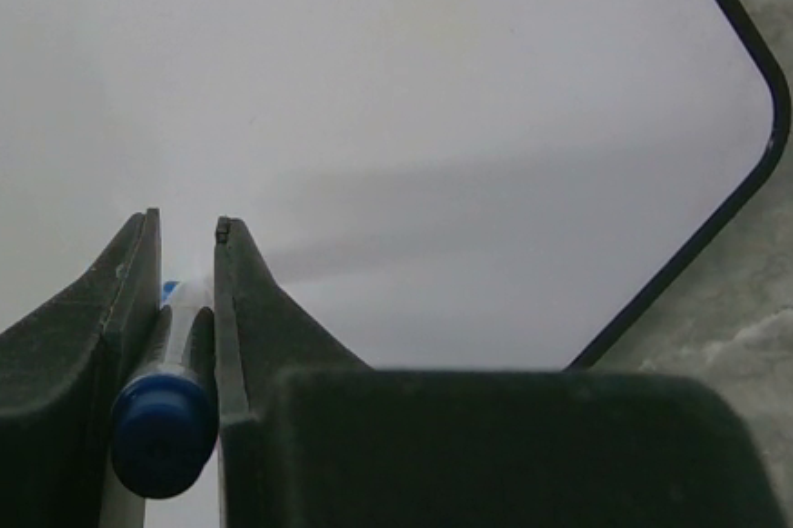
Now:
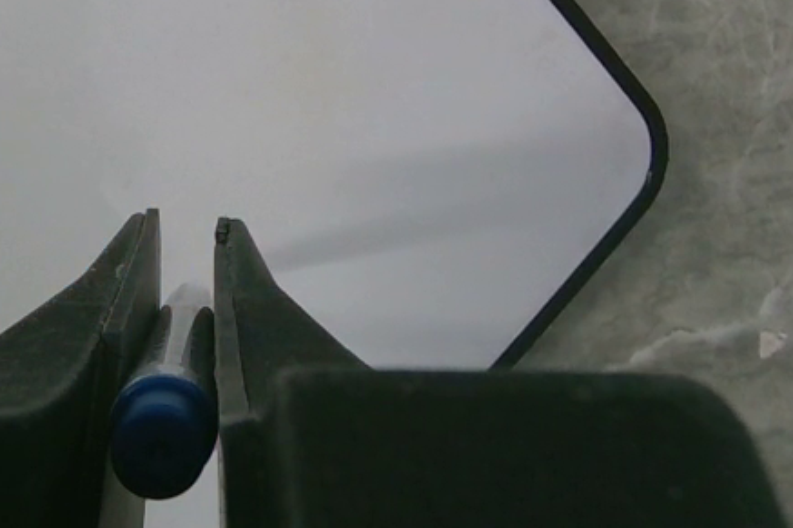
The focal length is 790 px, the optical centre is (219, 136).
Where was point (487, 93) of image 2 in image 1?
[619, 49]
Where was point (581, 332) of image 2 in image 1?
[685, 307]
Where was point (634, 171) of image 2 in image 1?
[753, 140]
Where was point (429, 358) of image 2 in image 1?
[539, 322]
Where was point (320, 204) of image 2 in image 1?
[444, 154]
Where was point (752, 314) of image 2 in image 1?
out of view
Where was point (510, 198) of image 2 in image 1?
[633, 161]
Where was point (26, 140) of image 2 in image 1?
[151, 67]
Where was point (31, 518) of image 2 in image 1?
on the gripper
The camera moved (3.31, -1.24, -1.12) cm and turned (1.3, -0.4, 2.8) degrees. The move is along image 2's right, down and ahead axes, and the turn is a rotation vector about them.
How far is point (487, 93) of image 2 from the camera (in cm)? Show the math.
In image 1: (619, 49)
Lens distortion: small
With the camera's turn undone = (619, 49) rotated by (-1.3, 0.4, -2.8) degrees = (621, 47)
Shift in x = 621 - 487 = 134 px
Pixels from centre = 621 - 219 = 402 px
Depth = (focal length * move right - pixels from centre * move ahead) / shift = (790 * 3.31 - 402 * (-1.12)) / 134 = (2614.9 - (-450.24)) / 134 = 3065.14 / 134 = 22.9 cm
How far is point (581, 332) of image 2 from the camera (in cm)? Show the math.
In image 1: (685, 307)
Lens distortion: small
With the camera's turn undone = (685, 307) rotated by (-1.3, 0.4, -2.8) degrees = (703, 303)
Shift in x = 703 - 581 = 122 px
Pixels from centre = 703 - 219 = 484 px
Depth = (focal length * move right - pixels from centre * move ahead) / shift = (790 * 3.31 - 484 * (-1.12)) / 122 = (2614.9 - (-542.08)) / 122 = 3156.98 / 122 = 25.9 cm
